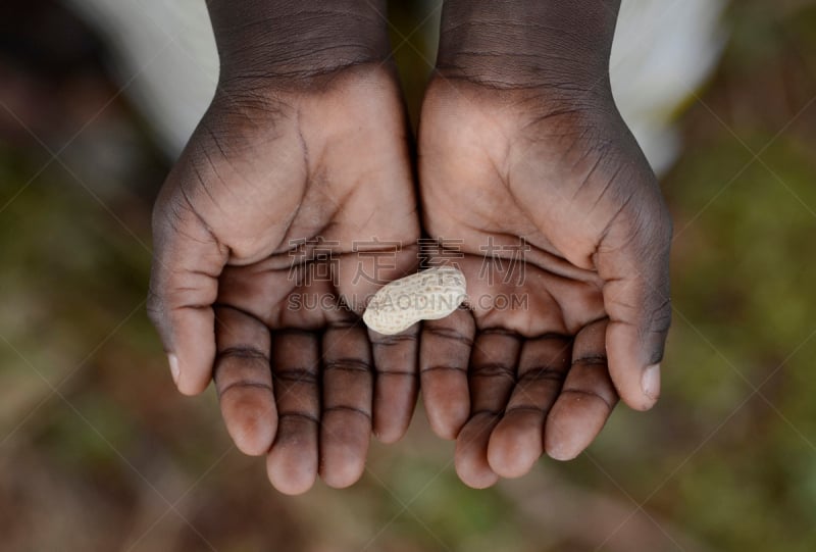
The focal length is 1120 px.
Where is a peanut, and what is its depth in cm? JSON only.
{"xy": [415, 300], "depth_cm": 35.7}
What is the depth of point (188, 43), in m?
0.403
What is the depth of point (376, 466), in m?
0.452
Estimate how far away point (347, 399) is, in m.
0.355
